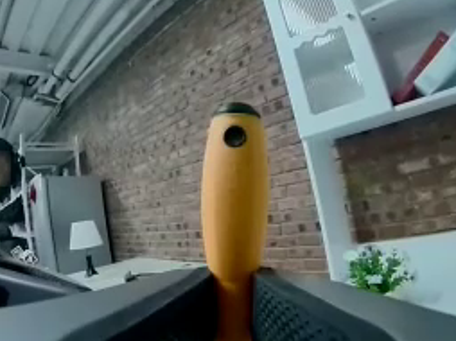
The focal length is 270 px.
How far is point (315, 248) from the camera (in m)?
1.15
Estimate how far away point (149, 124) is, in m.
1.97
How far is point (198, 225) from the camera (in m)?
1.62
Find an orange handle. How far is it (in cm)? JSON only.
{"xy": [236, 173], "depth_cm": 10.5}
